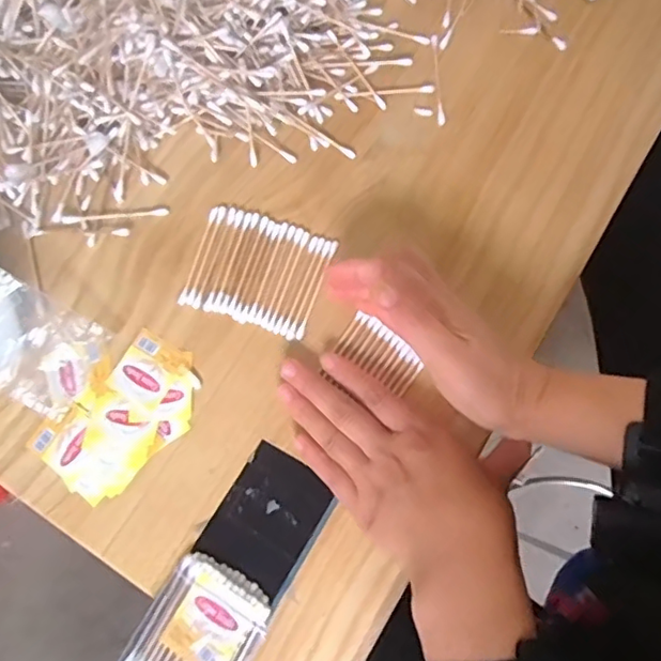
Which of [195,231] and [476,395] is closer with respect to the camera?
[476,395]

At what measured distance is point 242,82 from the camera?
1.338 ft

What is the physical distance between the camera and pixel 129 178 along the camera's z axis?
432 millimetres

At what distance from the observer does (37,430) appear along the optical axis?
1.321 ft

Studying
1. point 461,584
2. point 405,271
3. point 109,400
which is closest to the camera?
point 461,584

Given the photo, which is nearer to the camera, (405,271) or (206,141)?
(405,271)

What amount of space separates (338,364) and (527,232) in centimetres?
15.5

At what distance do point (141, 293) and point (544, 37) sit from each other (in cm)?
34.3

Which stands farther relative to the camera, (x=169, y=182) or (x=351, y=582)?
(x=169, y=182)

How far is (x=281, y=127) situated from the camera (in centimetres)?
43.0

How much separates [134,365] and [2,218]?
5.79 inches

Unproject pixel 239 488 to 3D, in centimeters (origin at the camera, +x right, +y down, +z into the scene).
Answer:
(-5.6, 9.7, 38.1)

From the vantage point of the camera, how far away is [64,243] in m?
0.425

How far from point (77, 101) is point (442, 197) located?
26.1cm

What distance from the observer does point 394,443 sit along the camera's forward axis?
0.354 meters

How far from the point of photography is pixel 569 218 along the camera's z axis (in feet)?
1.324

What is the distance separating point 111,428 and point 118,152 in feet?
0.631

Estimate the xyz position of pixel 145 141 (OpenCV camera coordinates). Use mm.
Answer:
(-130, -134, 432)

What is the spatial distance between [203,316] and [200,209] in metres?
0.077

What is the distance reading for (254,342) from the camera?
1.308 feet

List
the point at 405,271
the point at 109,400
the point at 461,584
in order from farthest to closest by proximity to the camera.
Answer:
1. the point at 109,400
2. the point at 405,271
3. the point at 461,584

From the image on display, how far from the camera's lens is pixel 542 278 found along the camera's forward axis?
39.6 centimetres

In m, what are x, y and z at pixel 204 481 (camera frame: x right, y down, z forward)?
(-0.078, 0.094, 0.384)
